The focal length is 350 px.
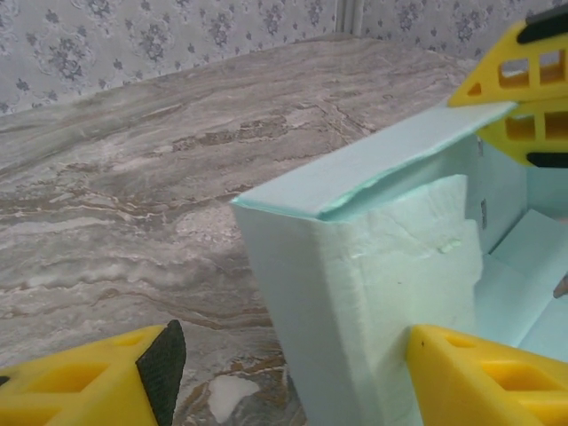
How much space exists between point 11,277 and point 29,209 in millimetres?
68

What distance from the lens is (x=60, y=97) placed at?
0.440 m

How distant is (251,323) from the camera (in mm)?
179

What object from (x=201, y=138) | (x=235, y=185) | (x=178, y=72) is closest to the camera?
(x=235, y=185)

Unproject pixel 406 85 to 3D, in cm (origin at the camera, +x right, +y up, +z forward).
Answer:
(15.4, 16.6, 45.1)

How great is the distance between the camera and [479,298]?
0.183 m

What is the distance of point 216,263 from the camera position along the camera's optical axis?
211 millimetres

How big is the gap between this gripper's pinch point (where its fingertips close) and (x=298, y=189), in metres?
0.042

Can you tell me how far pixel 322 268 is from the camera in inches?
3.18

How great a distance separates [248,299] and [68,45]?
0.423 m

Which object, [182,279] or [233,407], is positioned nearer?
[233,407]

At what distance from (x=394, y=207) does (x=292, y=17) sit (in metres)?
0.669

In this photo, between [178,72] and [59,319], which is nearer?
[59,319]

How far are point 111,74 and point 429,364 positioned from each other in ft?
1.728

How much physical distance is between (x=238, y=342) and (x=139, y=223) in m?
0.118

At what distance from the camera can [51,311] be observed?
0.184m

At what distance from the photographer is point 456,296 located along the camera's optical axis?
0.100 metres

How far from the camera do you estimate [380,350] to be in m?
0.087

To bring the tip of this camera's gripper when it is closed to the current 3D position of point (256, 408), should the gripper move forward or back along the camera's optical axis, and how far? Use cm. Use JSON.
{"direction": "forward", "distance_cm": 5.4}

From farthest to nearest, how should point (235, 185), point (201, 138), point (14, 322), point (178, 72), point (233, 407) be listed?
point (178, 72) → point (201, 138) → point (235, 185) → point (14, 322) → point (233, 407)

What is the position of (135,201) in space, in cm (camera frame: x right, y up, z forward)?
(-11.4, 0.9, 25.8)

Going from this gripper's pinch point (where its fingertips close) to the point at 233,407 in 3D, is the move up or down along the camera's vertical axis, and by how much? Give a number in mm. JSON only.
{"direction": "down", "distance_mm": 47}

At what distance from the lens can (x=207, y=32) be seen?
0.540 metres

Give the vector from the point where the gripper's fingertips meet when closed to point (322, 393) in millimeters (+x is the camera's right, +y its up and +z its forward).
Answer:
(9, -20, 12)

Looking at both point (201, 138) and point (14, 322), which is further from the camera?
point (201, 138)

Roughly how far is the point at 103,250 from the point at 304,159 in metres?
0.172

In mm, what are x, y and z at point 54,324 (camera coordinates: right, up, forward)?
(-120, -57, 177)
